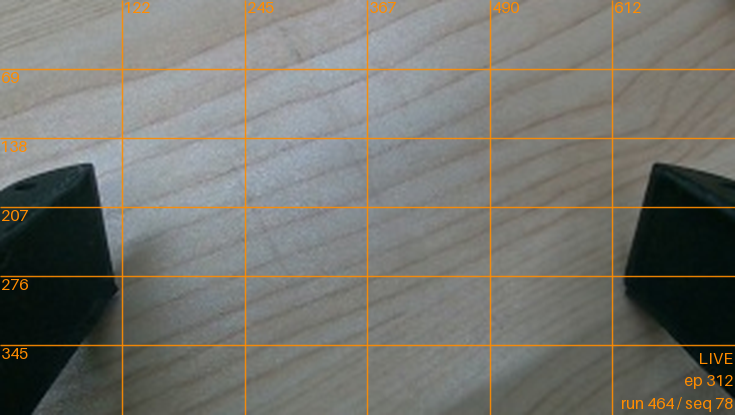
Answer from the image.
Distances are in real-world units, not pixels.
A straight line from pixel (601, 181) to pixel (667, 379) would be 1.5 inches long.
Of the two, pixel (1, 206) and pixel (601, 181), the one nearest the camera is pixel (1, 206).
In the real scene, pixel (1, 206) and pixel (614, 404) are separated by 3.9 inches, point to point.
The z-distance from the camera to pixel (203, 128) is 4.1 inches.
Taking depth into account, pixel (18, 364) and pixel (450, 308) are 2.6 inches apart.
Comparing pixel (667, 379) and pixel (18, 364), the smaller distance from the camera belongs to pixel (18, 364).
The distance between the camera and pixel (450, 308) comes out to 3.8 inches.
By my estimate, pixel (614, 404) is 3.6 inches from the camera.
